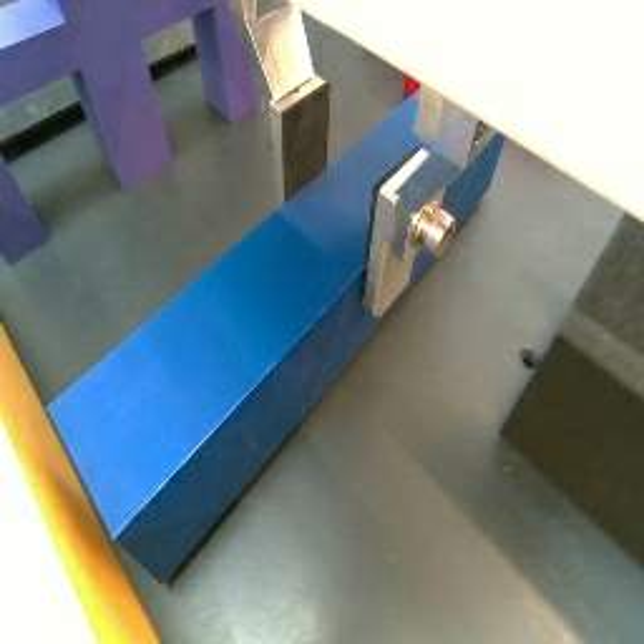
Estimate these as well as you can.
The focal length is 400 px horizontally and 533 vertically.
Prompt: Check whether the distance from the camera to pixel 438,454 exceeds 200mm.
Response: no

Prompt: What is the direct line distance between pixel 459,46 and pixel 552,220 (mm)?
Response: 167mm

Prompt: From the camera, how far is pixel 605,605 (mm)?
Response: 121mm

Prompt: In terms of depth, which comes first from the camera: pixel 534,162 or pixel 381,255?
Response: pixel 381,255

